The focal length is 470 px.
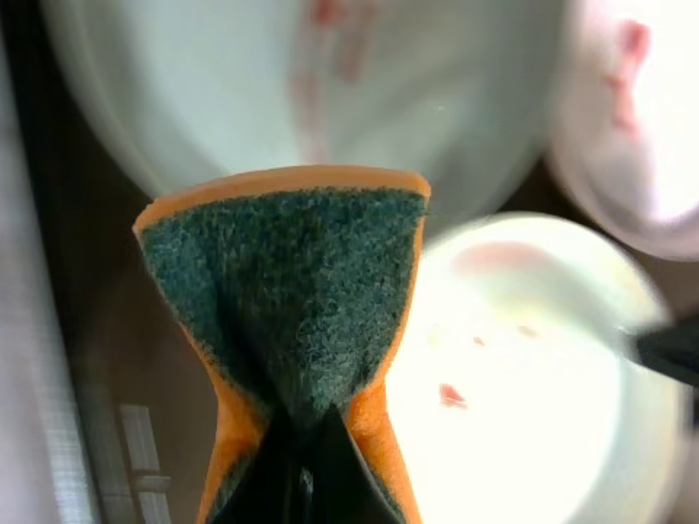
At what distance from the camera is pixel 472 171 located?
22.3 cm

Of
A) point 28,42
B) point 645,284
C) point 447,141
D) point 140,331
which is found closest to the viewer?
point 28,42

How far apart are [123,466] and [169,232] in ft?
0.423

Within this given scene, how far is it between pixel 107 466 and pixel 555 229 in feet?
0.710

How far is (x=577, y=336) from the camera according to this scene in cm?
24.8

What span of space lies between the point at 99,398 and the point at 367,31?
0.576 feet

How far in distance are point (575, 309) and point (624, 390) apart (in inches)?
2.23

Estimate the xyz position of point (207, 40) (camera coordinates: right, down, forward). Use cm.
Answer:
(-5.1, -8.0, 16.7)

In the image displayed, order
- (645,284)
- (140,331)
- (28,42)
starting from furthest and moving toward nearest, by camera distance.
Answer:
(645,284) > (140,331) > (28,42)

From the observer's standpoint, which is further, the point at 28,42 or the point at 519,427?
the point at 519,427

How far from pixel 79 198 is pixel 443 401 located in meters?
0.172

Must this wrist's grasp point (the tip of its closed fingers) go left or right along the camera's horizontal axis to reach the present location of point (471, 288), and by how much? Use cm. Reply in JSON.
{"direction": "right", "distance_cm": 6.4}

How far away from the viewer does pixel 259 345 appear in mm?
89

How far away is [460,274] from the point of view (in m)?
0.219

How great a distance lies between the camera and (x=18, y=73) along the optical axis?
0.141 m

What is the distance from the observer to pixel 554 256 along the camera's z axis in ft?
0.781

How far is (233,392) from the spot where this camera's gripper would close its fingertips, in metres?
0.017

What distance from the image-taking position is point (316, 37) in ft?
0.603

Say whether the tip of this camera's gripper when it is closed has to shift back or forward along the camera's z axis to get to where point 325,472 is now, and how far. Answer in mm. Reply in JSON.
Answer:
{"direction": "back", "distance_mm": 28}

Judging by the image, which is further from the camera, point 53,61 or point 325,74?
point 325,74

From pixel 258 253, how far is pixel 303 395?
28mm

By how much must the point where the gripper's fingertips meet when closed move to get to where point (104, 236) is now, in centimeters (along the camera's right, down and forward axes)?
(-7.6, -4.3, 6.1)

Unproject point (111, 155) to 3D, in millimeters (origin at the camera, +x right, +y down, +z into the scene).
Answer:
(-81, -37, 155)

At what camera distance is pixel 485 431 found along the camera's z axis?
0.230m

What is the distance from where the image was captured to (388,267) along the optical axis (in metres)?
0.095

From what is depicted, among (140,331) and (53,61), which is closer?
(53,61)

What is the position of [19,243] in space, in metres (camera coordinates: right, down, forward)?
(-0.108, -0.006, 0.146)
